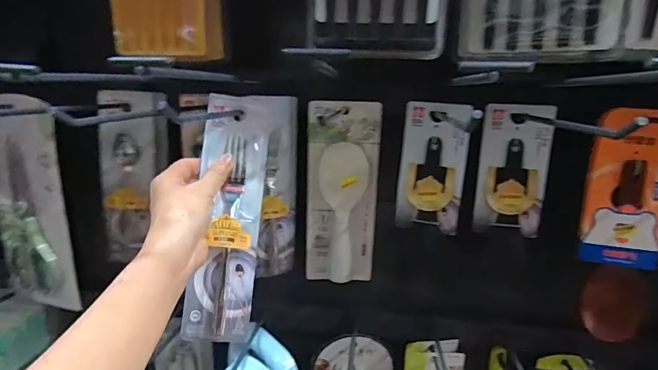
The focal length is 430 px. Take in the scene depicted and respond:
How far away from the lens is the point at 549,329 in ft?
1.938

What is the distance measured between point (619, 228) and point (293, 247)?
39.9cm

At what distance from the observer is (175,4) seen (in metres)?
0.464

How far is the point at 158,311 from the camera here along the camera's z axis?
1.055 feet

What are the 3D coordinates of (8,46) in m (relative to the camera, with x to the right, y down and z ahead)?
(-0.472, -0.203, 0.624)

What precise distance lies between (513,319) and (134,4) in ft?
2.083

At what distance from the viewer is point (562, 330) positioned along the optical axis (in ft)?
1.922

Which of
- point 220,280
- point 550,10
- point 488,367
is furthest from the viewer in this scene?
point 488,367

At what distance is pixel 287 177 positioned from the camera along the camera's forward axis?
0.579 m

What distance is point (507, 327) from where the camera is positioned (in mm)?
613

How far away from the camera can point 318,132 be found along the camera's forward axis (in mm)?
565

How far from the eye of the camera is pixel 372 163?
1.897ft

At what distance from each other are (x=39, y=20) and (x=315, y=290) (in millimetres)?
593

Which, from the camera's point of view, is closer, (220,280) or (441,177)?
(220,280)

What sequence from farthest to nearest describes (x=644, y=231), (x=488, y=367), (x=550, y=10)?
(x=488, y=367) → (x=644, y=231) → (x=550, y=10)

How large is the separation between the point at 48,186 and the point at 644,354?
807 millimetres

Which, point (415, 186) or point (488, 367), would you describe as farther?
point (488, 367)

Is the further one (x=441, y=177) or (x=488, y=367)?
(x=488, y=367)

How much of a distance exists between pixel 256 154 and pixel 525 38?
0.275 m

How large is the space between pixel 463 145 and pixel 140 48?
0.388m

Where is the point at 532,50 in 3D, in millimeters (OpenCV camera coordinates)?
(179, -118, 378)

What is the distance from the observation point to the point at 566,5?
0.358 m

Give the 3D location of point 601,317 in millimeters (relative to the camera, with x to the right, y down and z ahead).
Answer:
(317, 154, 498)
